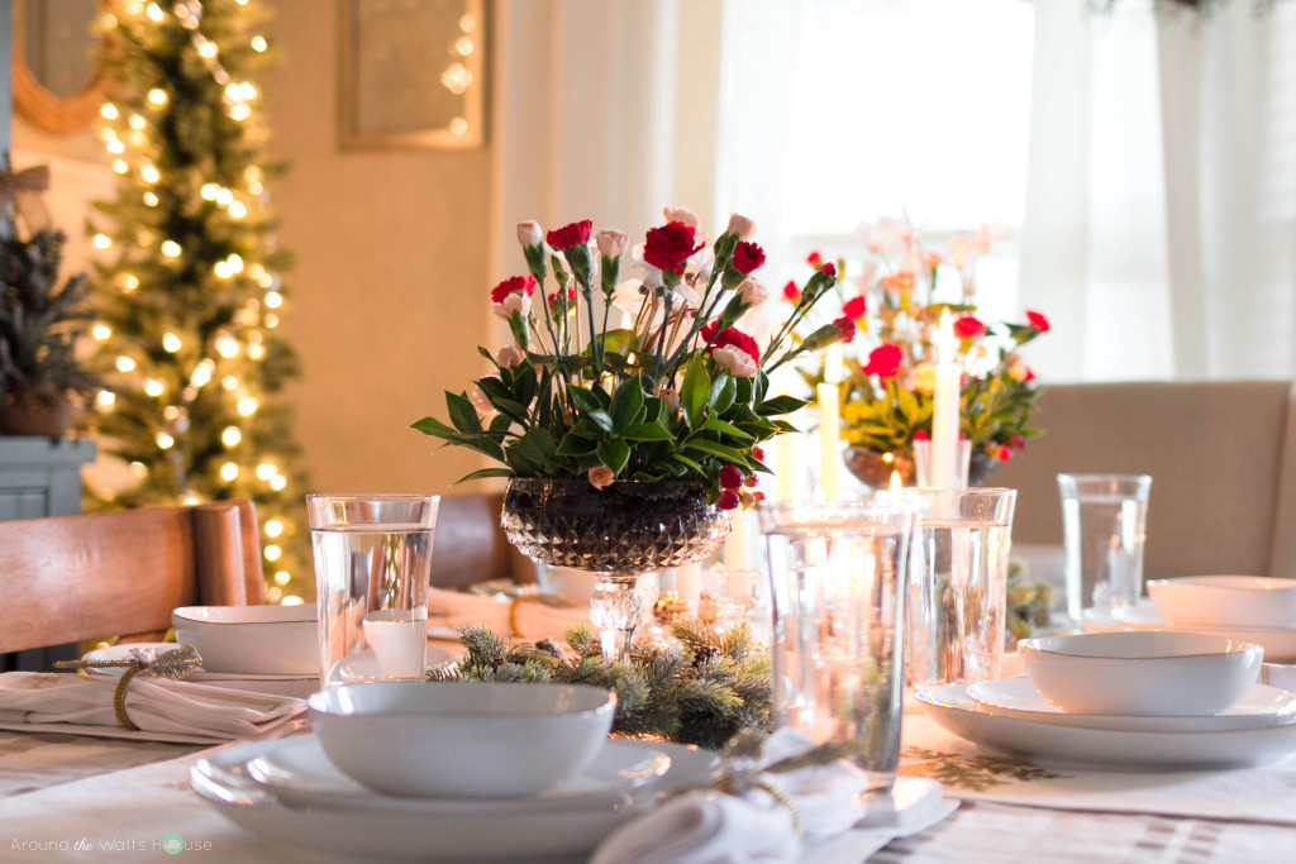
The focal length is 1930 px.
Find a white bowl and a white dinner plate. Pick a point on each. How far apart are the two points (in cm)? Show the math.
White bowl: pixel (463, 736), depth ≈ 97.2 cm
White dinner plate: pixel (337, 789), depth ≈ 102.4 cm
Difference in the image plane ≈ 8.0 cm
Depth difference = 102.4 - 97.2 = 5.2 cm
Straight-line distance = √(difference in the image plane² + depth difference²) = √(8.0² + 5.2²) = 9.5 cm
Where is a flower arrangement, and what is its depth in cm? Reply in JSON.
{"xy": [635, 359], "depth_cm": 144.0}
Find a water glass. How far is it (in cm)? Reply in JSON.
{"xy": [842, 625], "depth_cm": 107.7}
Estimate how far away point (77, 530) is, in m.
1.787
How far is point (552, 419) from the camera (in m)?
1.428
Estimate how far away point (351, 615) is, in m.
1.264
